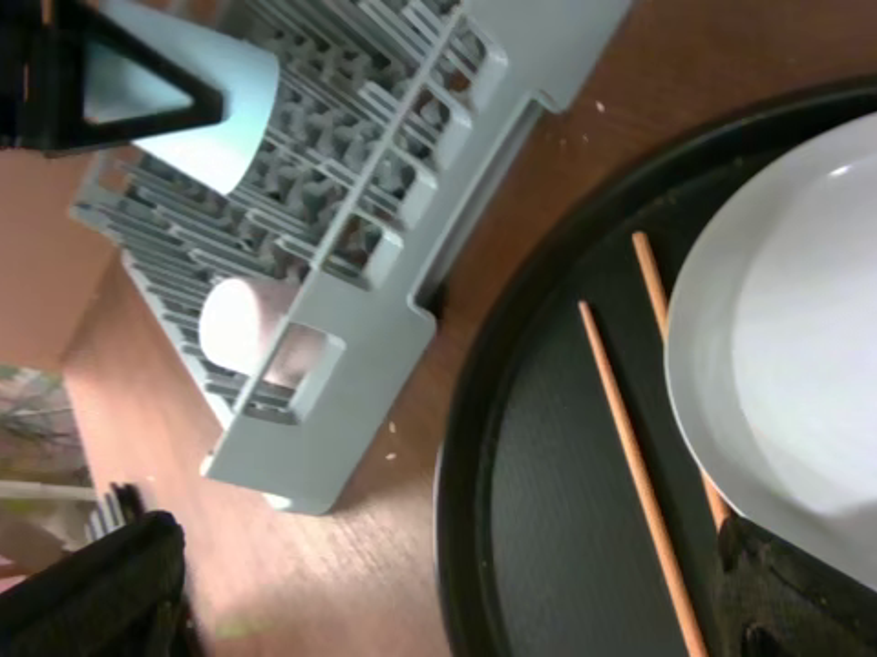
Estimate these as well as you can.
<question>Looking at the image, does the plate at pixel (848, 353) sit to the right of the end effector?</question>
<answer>yes</answer>
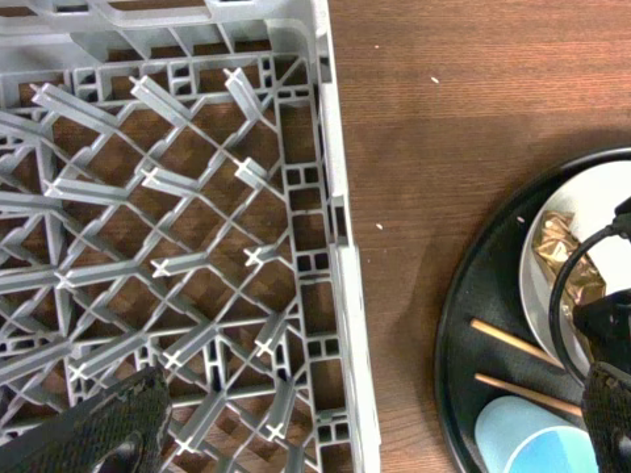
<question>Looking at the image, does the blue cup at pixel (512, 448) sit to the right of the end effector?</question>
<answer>yes</answer>
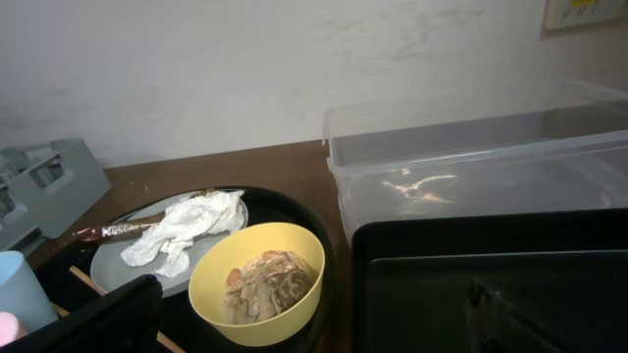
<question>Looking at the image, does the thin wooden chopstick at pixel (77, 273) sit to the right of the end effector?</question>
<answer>no</answer>
